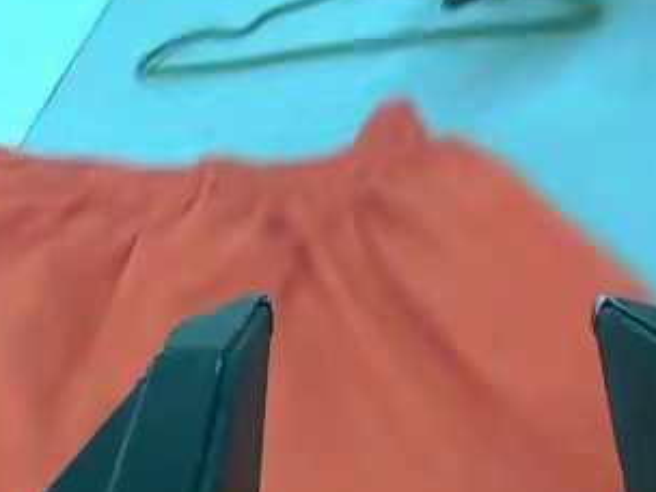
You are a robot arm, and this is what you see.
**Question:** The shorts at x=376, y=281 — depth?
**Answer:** Around 13.8 inches.

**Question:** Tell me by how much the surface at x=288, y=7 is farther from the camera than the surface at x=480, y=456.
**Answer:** About 11.4 inches.

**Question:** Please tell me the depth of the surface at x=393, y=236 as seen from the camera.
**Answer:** It's about 14.6 inches away.

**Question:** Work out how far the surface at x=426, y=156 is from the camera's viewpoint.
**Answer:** The depth is 15.6 inches.

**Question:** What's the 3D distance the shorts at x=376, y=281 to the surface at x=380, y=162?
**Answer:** It comes to 3.1 inches.

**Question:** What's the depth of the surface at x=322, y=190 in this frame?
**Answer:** Roughly 16.1 inches.

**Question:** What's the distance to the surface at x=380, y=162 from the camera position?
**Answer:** Its depth is about 16.0 inches.

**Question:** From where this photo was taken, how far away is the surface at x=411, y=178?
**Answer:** Maybe 15.4 inches.

